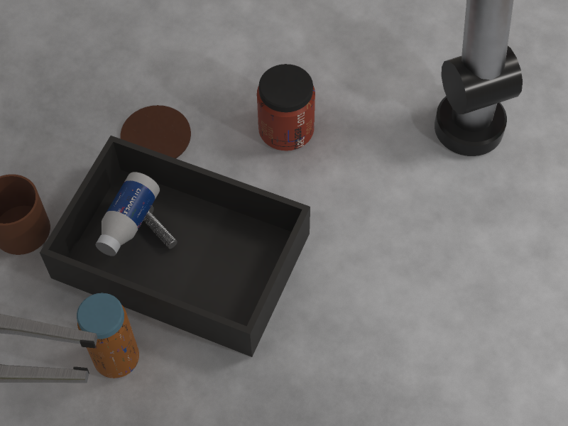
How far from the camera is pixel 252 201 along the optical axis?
1431 millimetres

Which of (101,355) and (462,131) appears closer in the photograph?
(101,355)

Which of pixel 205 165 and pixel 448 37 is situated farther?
pixel 448 37

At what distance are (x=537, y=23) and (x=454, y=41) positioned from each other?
138mm

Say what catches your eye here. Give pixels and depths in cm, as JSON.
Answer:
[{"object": "jar", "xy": [286, 107], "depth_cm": 143.5}, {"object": "bottle", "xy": [126, 212], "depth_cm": 138.4}]

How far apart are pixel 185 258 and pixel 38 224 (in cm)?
20.4

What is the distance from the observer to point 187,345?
137.6 centimetres

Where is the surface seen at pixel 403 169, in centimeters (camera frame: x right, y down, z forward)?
(17.3, -6.3, 151.1)

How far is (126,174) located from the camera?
1507 mm

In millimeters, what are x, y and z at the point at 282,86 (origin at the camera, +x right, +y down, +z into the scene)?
(-1, -175, 1450)

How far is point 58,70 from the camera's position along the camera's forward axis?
160.6cm

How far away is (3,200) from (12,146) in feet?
0.378

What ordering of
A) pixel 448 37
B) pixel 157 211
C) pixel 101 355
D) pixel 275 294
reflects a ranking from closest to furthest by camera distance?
pixel 101 355
pixel 275 294
pixel 157 211
pixel 448 37

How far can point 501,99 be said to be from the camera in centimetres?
143.3

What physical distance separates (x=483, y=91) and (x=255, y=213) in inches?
13.90

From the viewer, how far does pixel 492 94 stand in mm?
1414

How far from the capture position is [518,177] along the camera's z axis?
4.930 ft

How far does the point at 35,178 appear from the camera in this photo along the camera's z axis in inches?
59.37
